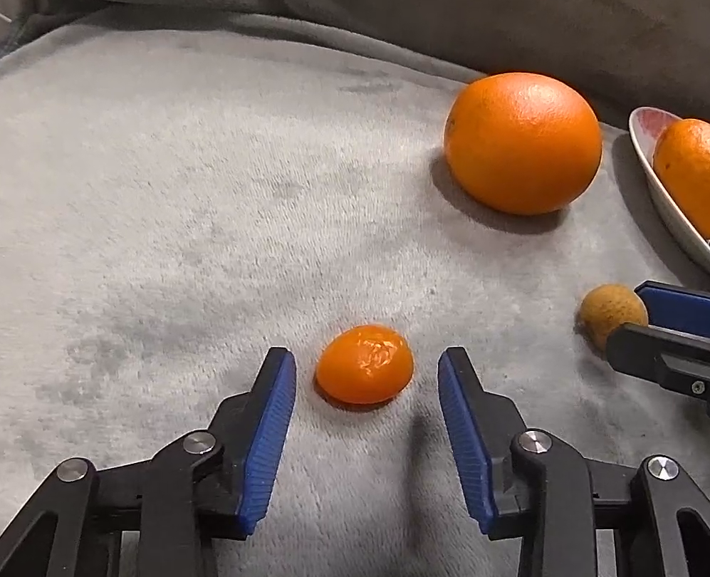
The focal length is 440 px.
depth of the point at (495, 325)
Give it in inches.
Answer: 6 in
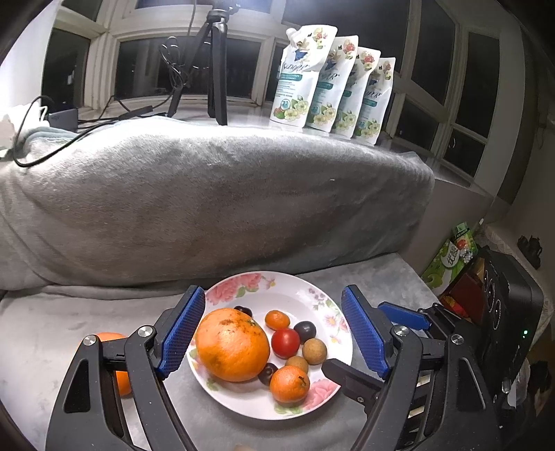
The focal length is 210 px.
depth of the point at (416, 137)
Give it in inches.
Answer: 49 in
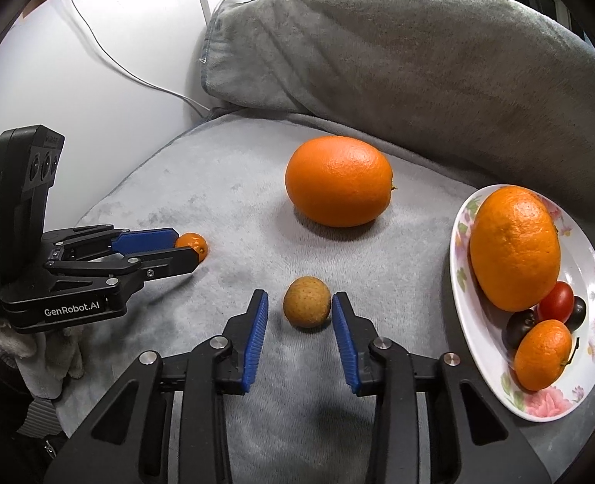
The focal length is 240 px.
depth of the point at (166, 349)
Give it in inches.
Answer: 5 in
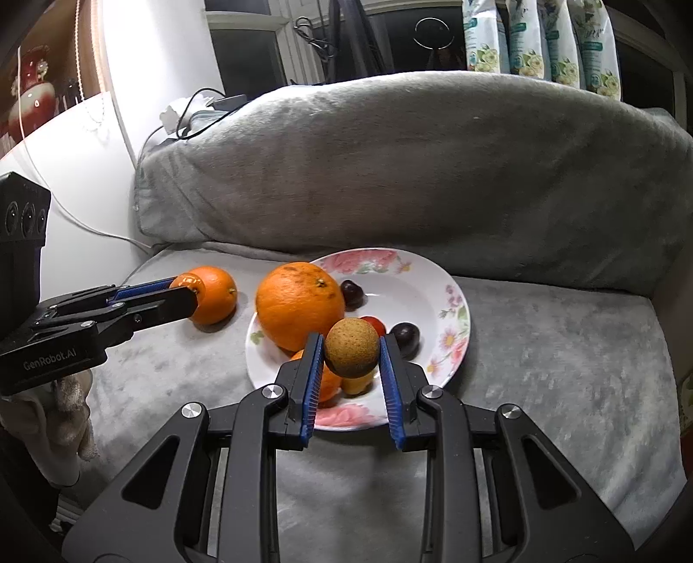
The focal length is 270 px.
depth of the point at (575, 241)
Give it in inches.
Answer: 7 in
